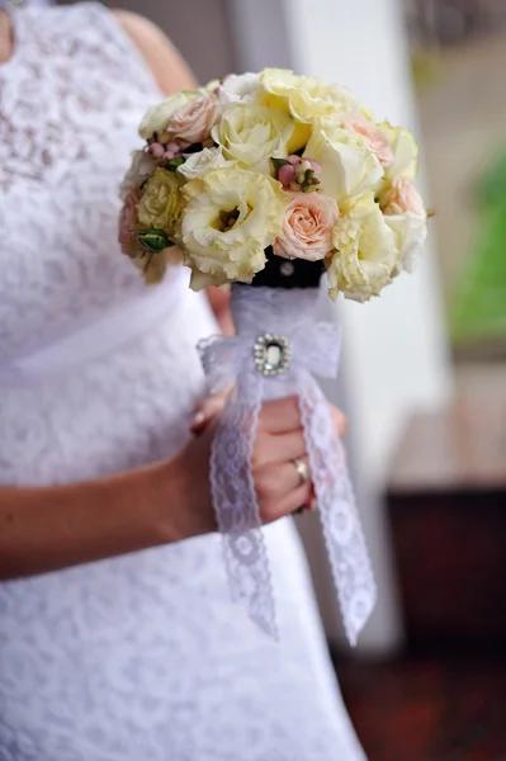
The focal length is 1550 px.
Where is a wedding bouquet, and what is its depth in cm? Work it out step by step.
Location: (277, 246)
Endpoints: (261, 74), (272, 627)
Size in pixels = √((272 - 261)² + (627 - 74)²) = 553 px
Physical size ≈ 35.9 cm
Distance = focal length · physical size / size in pixels = 1550 · 35.9 / 553 = 100.6 cm
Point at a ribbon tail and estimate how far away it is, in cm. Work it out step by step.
Location: (336, 509)
Endpoints: (306, 372), (354, 643)
Size in pixels = √((354 - 306)² + (643 - 372)²) = 275 px
Physical size ≈ 20.3 cm
Distance = focal length · physical size / size in pixels = 1550 · 20.3 / 275 = 114.4 cm
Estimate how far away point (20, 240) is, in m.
1.144
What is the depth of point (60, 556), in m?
1.115
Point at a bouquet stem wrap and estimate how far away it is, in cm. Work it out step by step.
Location: (318, 438)
Endpoints: (260, 288), (351, 643)
Size in pixels = √((351 - 260)² + (643 - 288)²) = 366 px
Physical size ≈ 25.8 cm
Distance = focal length · physical size / size in pixels = 1550 · 25.8 / 366 = 109.3 cm
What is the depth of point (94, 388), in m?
1.210
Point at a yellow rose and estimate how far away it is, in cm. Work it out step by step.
Location: (230, 225)
Endpoints: (198, 289), (253, 173)
Size in pixels = √((253 - 198)² + (289 - 173)²) = 128 px
Physical size ≈ 8.0 cm
Distance = focal length · physical size / size in pixels = 1550 · 8.0 / 128 = 96.9 cm
